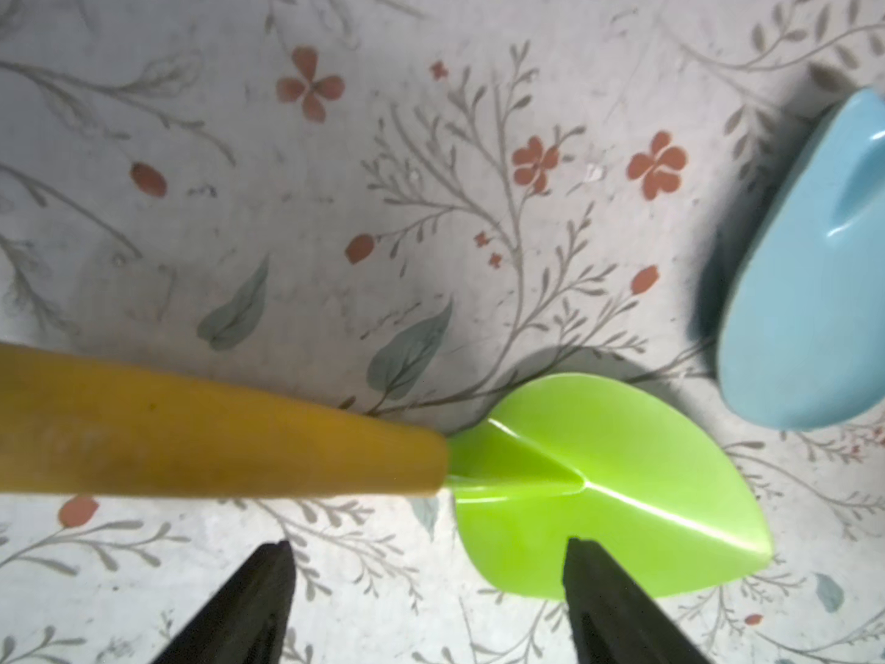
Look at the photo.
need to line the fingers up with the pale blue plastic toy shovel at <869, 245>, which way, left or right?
Right
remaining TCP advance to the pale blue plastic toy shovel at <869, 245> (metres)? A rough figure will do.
0.06 m
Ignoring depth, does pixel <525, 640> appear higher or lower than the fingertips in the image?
Lower
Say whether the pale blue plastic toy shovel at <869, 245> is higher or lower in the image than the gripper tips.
Higher
